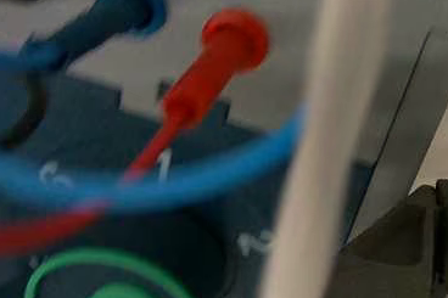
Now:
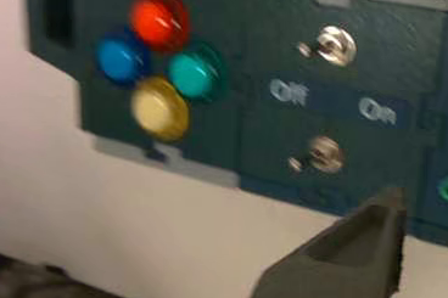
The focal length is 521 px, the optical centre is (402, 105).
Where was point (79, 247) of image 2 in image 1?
out of view
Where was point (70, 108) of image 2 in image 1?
out of view
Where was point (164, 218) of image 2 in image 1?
out of view
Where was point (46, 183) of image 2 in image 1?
out of view
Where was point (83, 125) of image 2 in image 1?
out of view
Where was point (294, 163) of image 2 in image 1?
out of view
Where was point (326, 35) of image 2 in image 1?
out of view
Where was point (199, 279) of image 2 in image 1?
out of view
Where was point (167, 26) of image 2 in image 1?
out of view
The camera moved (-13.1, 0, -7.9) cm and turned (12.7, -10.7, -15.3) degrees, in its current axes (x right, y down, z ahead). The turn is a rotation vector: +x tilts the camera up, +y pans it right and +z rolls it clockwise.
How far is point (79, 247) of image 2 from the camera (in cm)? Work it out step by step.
Match in image 1: out of view, so can't triangulate
Depth by eye ≈ 45.2 cm
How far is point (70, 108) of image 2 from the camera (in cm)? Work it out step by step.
Match in image 1: out of view, so can't triangulate
Depth by eye ≈ 42.4 cm
